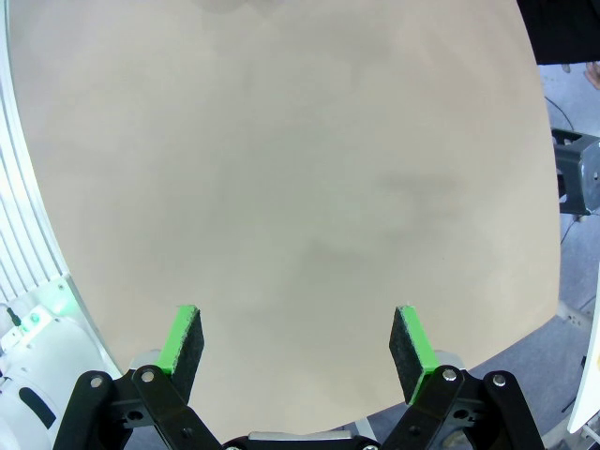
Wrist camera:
depth check: point [349, 168] beyond point [506, 342]? Answer: Nope
depth check: point [104, 337] beyond point [332, 380]? Answer: Nope
So how far away from us is point [318, 402] in this picture? In m, please. No need to be exact. Tell me briefly. Answer: Approximately 0.37 m.
Determine the distance from point [15, 143] to point [332, 380]. In m, please. No need to be exact. Tell me briefly. Answer: Around 0.56 m.
how far away is point [243, 337] from the camera in this shot
In m, please. No need to be exact. Tell me briefly. Answer: 0.34 m or so.
Can you measure point [506, 342] to point [349, 168]? In m, please. No need to be exact. Tell me briefly. Answer: 0.34 m
Find the distance between point [15, 143] and the camera. In m, please. No need to be exact. Tell me briefly. Answer: It's 0.37 m away.
